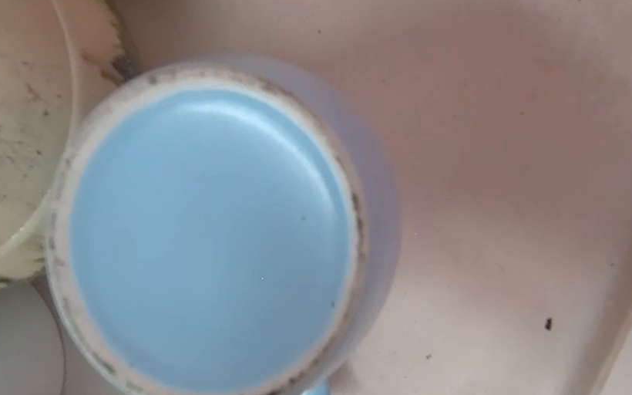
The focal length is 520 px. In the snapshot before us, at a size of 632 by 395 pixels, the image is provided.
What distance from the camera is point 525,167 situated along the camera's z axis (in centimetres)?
18.7

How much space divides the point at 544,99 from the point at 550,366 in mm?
90

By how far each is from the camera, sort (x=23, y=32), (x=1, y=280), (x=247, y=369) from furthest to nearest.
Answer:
(x=1, y=280), (x=23, y=32), (x=247, y=369)

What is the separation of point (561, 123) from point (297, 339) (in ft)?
0.462

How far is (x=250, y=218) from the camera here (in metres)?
0.090

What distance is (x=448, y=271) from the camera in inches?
7.43

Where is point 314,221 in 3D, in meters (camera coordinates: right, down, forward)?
(0.000, 0.004, 0.089)

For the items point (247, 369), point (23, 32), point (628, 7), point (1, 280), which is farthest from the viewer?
point (628, 7)

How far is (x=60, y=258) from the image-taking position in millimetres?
90

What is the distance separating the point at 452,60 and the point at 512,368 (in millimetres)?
107

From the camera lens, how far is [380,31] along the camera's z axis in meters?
0.189

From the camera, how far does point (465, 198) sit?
188 millimetres

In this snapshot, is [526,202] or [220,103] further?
[526,202]

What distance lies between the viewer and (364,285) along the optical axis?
3.51 inches

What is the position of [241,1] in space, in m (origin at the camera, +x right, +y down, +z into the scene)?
(-0.027, -0.066, 0.191)

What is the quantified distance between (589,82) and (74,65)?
0.543ft

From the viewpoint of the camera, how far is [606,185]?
0.186m

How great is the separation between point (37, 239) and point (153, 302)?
0.060m

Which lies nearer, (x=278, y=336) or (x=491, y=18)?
(x=278, y=336)

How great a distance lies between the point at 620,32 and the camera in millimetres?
185

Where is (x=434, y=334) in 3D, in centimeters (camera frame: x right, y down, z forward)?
(4.3, 4.8, 18.9)

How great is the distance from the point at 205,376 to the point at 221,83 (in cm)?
4.7
